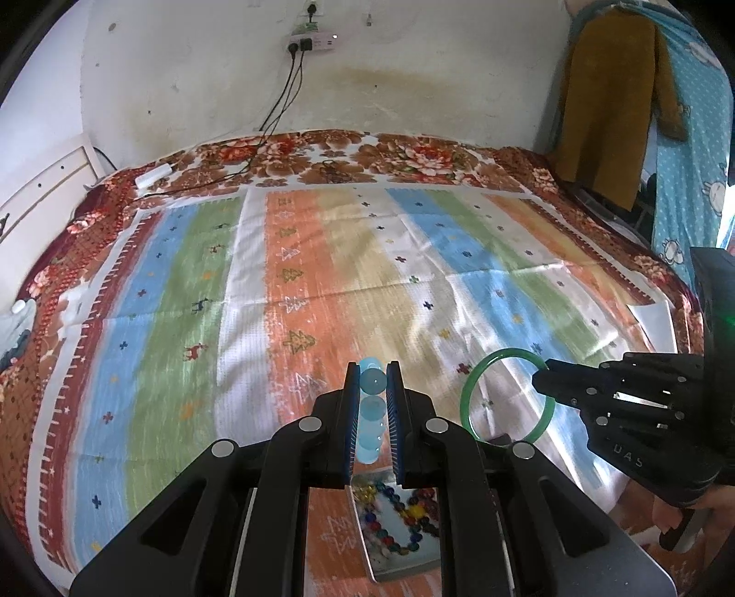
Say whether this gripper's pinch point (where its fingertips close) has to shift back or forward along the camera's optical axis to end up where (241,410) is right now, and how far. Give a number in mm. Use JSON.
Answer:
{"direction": "forward", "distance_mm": 128}

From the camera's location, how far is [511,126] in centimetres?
100.1

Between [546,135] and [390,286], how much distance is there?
1340mm

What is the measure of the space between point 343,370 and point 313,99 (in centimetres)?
94.7

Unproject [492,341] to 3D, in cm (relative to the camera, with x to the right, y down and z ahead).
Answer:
(16.7, 5.4, 36.8)

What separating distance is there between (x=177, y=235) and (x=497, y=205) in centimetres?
87.0

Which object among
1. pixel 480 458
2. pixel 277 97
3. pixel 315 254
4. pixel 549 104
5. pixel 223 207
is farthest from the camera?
pixel 549 104

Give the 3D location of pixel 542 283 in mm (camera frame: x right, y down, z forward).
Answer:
(336, -39, 487)

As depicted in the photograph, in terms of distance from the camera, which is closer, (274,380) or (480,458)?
(480,458)

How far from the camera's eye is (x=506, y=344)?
1.205 feet

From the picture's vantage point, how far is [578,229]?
0.769 meters

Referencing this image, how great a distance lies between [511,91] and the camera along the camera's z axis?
87.4 cm

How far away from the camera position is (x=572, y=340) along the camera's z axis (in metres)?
0.381

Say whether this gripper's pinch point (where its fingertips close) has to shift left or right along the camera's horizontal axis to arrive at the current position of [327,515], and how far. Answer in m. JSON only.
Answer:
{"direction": "left", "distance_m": 0.039}

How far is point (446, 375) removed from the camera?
0.325 meters

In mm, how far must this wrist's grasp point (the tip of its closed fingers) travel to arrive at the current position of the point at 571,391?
121

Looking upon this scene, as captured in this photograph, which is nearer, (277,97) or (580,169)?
(277,97)

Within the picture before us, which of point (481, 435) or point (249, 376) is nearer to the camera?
point (481, 435)

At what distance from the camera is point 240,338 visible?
0.329m

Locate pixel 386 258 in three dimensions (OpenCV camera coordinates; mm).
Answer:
(23, -77, 483)

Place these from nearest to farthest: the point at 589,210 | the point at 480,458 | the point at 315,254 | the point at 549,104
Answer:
1. the point at 480,458
2. the point at 315,254
3. the point at 589,210
4. the point at 549,104

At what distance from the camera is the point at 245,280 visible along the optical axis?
0.411m

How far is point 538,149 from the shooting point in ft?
3.598

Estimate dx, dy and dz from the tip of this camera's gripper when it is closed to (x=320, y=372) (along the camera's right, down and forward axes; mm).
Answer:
(-59, 44, 181)

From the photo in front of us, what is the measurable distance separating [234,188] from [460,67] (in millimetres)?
964

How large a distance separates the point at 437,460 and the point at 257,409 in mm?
249

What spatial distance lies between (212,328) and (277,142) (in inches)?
31.32
